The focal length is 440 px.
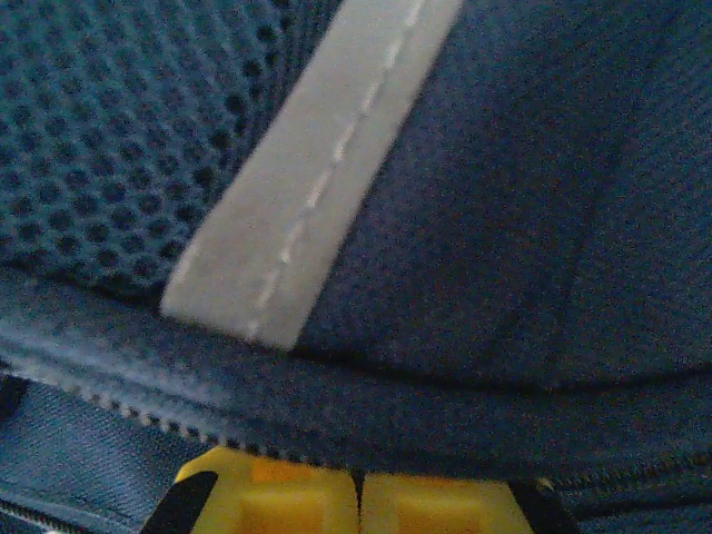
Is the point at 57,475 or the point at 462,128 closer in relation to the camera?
the point at 462,128

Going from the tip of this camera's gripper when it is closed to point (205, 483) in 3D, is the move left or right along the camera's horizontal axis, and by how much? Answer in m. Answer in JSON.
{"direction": "left", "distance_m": 0.022}

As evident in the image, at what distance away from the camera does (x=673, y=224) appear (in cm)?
8.1

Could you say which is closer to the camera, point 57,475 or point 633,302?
point 633,302

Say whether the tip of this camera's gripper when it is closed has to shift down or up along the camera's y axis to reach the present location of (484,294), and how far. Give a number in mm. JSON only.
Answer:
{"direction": "up", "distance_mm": 29}

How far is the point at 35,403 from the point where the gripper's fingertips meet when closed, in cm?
8.5

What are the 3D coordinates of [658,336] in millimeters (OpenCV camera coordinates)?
(55, 12, 78)

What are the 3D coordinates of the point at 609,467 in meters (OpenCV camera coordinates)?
(0.039, 0.030, 0.065)

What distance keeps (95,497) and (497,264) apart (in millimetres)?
112

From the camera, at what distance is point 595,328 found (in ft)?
0.258

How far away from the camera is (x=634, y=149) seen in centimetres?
8.1

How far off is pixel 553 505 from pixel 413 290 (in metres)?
0.036

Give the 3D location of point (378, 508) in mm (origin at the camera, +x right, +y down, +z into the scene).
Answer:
(3, 31, 56)

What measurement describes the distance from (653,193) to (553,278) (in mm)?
26

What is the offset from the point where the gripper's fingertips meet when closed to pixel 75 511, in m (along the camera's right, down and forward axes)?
(-0.072, 0.028, 0.016)

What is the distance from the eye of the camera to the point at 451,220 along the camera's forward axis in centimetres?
7.4

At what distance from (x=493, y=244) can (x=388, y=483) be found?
0.042 m

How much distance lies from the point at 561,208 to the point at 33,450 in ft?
0.445

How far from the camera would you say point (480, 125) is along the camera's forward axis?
72mm

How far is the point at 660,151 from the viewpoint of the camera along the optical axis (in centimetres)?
8.0

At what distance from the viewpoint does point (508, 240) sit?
0.250 ft

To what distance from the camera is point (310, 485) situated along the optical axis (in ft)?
0.198

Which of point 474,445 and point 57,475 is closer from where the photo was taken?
point 474,445

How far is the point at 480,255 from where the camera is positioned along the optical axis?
2.98 inches

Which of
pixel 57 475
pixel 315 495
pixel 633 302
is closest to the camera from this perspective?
pixel 315 495

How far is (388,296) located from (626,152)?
0.174 ft

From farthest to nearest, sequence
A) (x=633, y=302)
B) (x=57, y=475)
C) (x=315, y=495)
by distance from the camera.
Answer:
(x=57, y=475), (x=633, y=302), (x=315, y=495)
